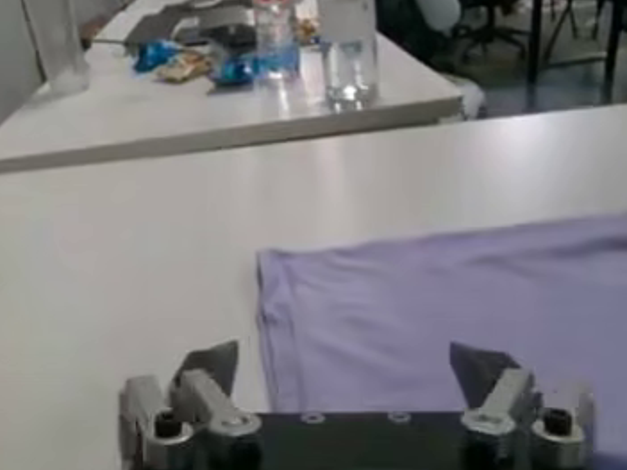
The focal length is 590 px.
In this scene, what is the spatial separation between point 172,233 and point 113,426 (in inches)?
7.65

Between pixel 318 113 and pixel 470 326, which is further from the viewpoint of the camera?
pixel 318 113

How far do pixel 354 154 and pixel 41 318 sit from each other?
31.9 cm

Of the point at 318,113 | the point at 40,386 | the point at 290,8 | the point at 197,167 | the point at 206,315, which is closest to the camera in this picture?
the point at 40,386

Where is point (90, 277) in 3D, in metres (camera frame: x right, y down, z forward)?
(-0.159, 0.030, 0.418)

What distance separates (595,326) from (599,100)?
3.014 meters

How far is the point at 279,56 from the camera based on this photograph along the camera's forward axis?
0.818 meters

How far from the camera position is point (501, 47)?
13.106 ft

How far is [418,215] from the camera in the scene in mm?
457

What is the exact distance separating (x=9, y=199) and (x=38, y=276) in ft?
0.534

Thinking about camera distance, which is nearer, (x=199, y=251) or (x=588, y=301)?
(x=588, y=301)

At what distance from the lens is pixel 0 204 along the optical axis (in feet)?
1.760

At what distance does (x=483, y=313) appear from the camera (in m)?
0.346

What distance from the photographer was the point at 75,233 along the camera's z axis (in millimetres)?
477

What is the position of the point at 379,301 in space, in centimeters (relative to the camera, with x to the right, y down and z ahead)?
(4.0, 4.0, 36.4)

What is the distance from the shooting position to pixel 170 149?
26.47 inches

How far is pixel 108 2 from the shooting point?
4.362 metres

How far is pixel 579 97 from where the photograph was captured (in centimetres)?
303.6

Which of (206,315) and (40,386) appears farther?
(206,315)

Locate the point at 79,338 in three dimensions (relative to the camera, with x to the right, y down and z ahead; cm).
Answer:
(-14.3, 6.3, 35.9)

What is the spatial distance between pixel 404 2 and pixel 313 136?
6.561ft

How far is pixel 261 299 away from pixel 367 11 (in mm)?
442

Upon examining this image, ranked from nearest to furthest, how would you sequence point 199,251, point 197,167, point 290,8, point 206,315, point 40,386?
point 40,386 < point 206,315 < point 199,251 < point 197,167 < point 290,8
